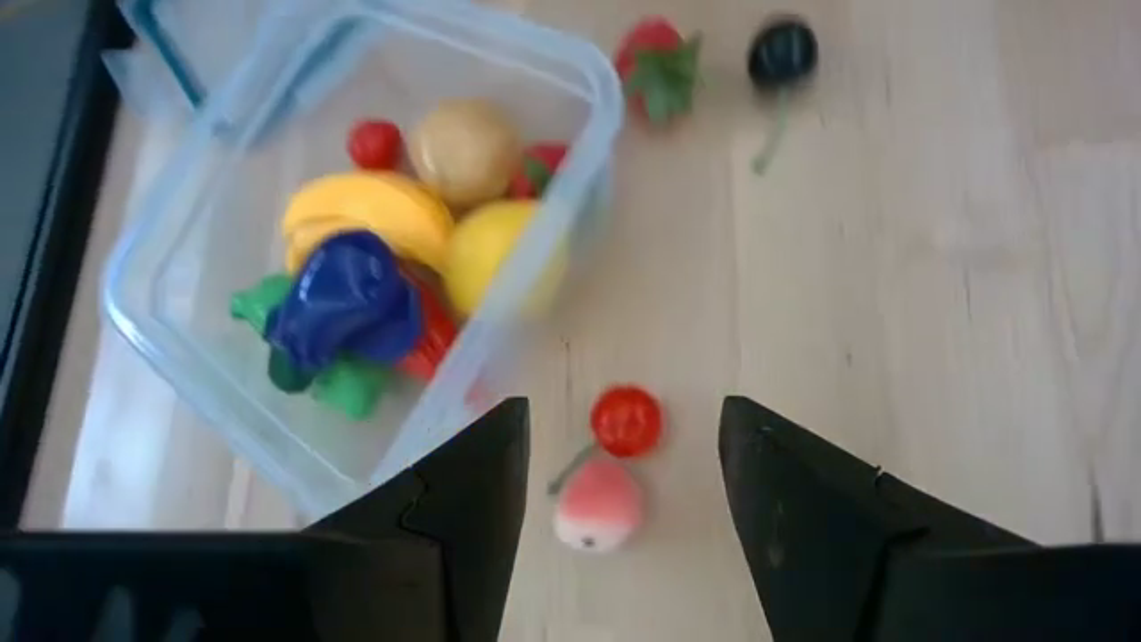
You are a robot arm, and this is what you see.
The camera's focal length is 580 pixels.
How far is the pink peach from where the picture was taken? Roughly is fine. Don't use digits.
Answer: One hundred eighty-nine millimetres.
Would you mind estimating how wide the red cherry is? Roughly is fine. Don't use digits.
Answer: Twenty-five millimetres.
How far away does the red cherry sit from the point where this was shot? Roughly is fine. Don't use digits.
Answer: One hundred ninety-eight millimetres.
